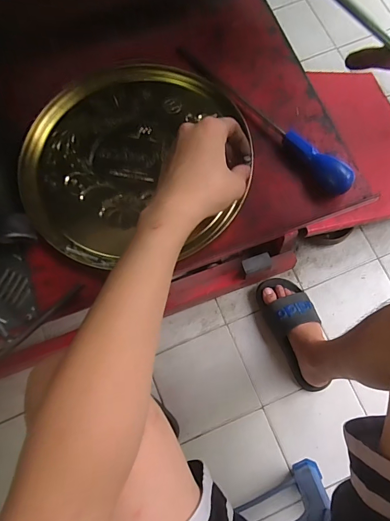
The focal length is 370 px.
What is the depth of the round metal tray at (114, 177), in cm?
42.2
